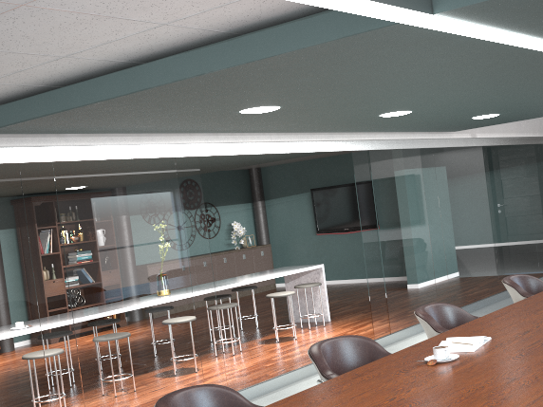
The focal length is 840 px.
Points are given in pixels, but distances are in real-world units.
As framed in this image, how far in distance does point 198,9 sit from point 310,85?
1.29 meters

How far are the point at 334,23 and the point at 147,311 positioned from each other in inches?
122

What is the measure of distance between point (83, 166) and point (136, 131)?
16.0 inches

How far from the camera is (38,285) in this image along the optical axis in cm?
513

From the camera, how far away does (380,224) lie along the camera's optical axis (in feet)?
26.5

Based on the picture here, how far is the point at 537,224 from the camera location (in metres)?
11.1

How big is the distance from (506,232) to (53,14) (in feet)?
26.8

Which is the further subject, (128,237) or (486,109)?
(486,109)

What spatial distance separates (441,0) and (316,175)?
1185cm

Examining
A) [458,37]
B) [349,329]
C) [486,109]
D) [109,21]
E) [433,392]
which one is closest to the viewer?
[433,392]

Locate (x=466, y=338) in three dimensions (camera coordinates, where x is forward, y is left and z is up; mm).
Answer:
(3731, -879, -608)

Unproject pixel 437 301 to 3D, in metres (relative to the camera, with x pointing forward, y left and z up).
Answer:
(8.78, -1.75, -1.03)

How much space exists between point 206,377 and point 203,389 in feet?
9.29

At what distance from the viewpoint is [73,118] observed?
4587 millimetres

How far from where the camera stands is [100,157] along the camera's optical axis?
556cm

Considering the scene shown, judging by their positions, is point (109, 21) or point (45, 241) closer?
point (109, 21)

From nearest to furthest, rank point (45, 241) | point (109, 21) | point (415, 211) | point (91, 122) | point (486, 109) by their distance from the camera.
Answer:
point (109, 21)
point (91, 122)
point (45, 241)
point (486, 109)
point (415, 211)

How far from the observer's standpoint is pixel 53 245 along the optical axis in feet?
17.2

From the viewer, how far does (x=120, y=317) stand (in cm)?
557

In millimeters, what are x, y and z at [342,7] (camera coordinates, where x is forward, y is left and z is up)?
(2630, -221, 611)

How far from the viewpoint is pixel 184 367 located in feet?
19.5

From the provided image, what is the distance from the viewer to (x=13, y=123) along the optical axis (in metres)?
4.58
